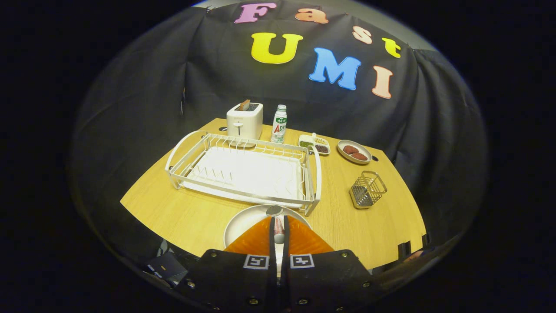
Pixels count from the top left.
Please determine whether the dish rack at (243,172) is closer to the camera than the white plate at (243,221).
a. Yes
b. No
b
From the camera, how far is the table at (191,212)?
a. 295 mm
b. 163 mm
a
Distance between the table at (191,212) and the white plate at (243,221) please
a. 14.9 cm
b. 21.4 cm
a
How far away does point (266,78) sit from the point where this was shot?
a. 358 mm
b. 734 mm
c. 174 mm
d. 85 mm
b
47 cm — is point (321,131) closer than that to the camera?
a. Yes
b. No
b
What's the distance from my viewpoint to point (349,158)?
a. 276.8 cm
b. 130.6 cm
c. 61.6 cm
c
